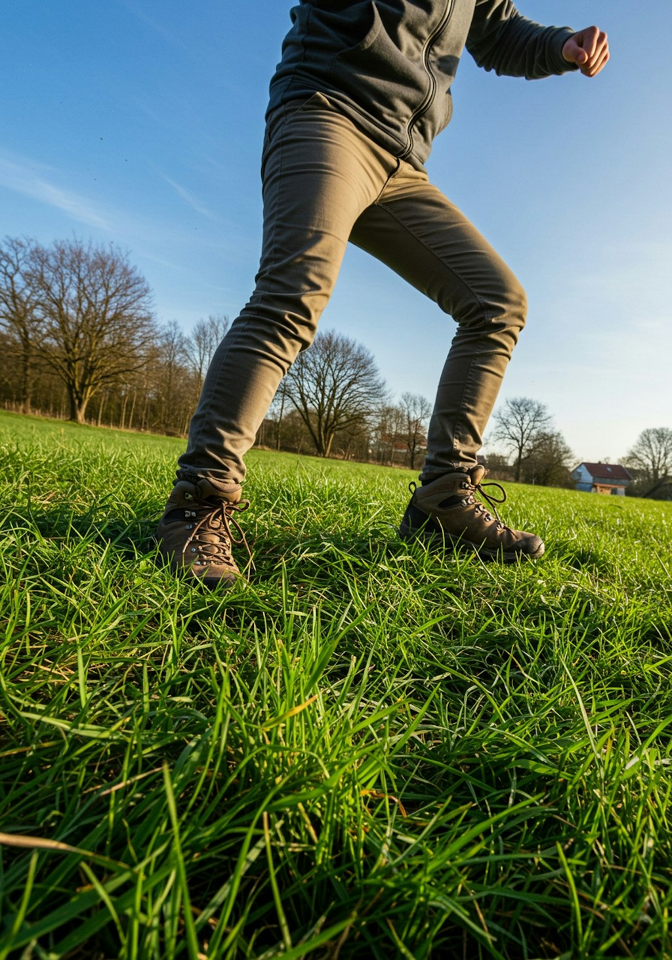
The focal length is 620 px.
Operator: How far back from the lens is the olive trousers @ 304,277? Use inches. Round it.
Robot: 44 inches
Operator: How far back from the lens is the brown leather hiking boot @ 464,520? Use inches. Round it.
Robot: 51 inches
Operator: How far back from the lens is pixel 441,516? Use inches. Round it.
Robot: 51 inches
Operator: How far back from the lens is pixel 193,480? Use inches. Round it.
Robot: 43 inches
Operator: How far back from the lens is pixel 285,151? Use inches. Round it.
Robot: 45 inches
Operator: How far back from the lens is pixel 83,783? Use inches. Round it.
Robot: 22 inches
